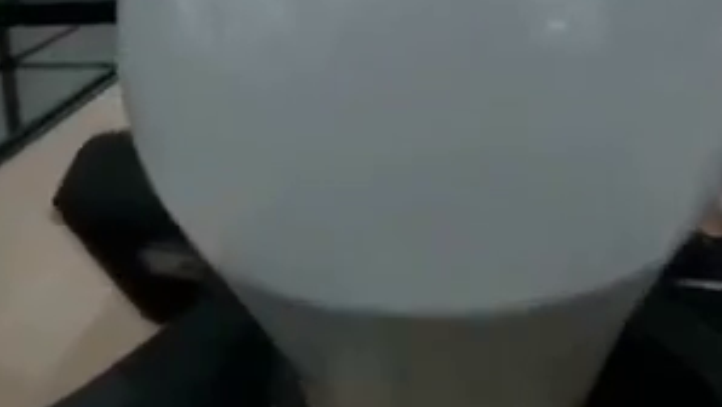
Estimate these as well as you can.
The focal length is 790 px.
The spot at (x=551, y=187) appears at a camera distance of 5 centimetres.
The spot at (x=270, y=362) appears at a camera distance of 10 centimetres.
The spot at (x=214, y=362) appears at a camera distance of 8 centimetres.
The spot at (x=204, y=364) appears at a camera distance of 8 centimetres.
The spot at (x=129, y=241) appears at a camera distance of 16 centimetres.
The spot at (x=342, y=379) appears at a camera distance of 7 centimetres.
